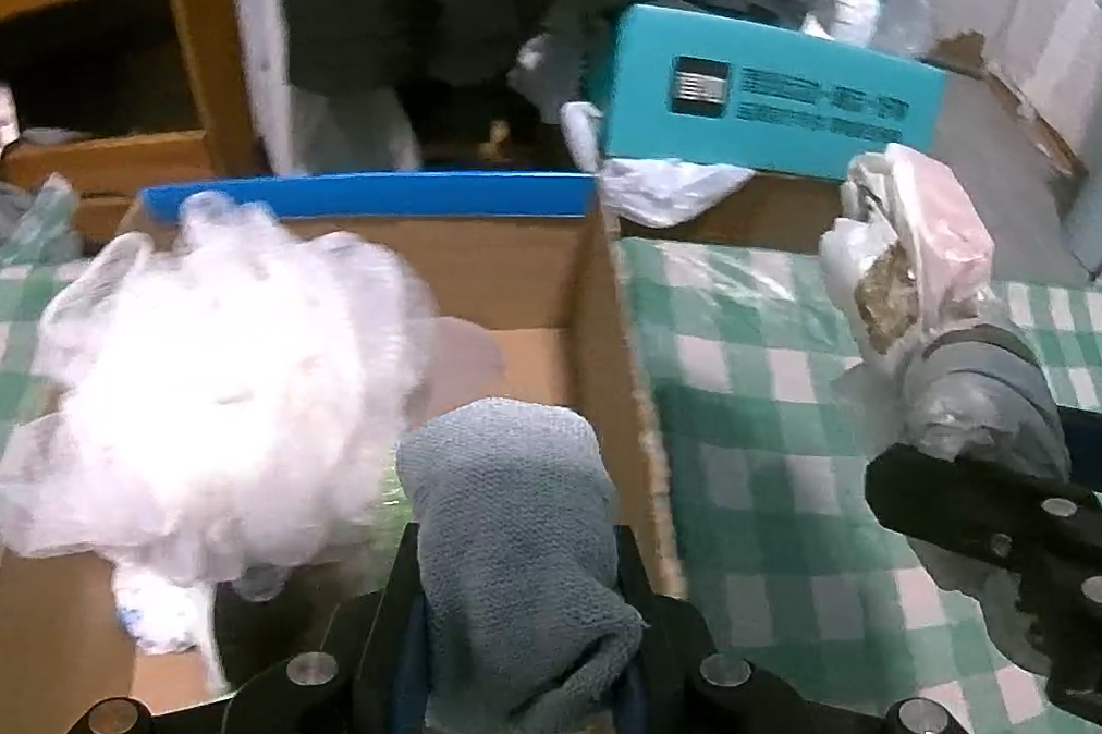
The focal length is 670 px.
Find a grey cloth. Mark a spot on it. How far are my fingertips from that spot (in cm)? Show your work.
Where the fingertips would meet: pixel (511, 545), depth ≈ 13.1 cm
Grey cloth: pixel (530, 632), depth ≈ 8.5 cm
Forward = object depth - fingertip depth = 8.5 - 13.1 = -4.6 cm
Right of the fingertips ≈ 0.3 cm
Down from the fingertips ≈ 0.0 cm
Straight-line distance = √(forward² + right² + down²) = √((-4.6)² + 0.3² + 0.0²) = 4.6 cm
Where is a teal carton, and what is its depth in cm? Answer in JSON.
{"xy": [688, 86], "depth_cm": 50.5}
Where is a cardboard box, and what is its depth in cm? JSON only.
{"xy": [513, 253], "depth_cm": 31.8}
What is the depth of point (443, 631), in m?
0.09
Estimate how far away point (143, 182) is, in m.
0.74
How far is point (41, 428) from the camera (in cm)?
16.8
